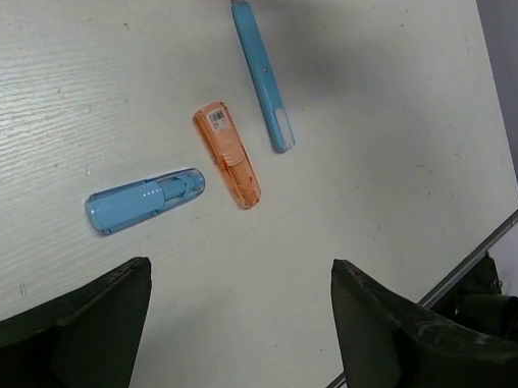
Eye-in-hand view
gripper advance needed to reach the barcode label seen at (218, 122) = 6.6 in.
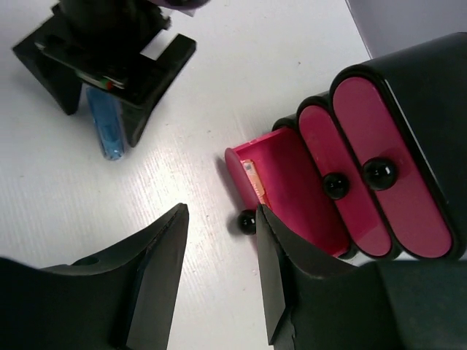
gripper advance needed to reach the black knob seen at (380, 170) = 3.2 in.
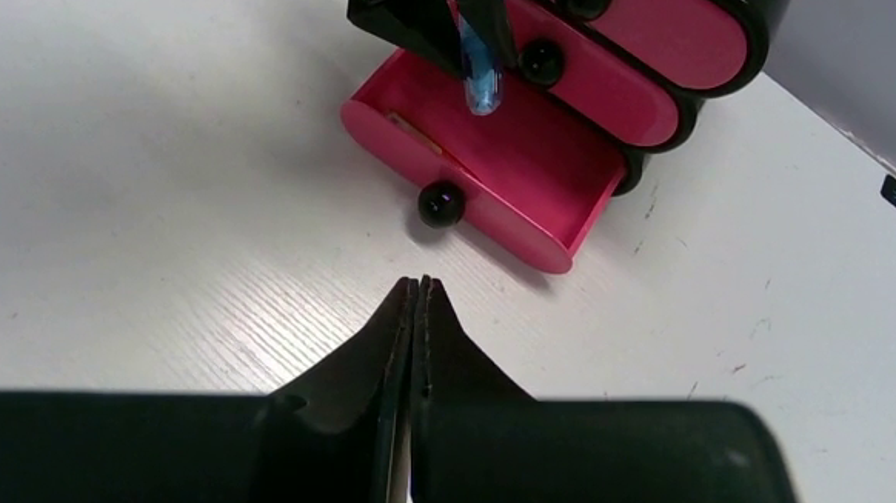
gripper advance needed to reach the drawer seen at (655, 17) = 7.9 in.
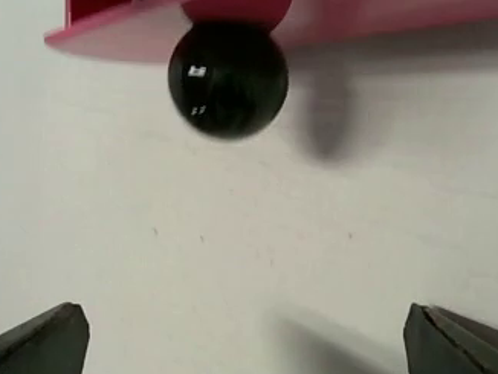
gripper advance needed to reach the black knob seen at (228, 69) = 1.6 in.
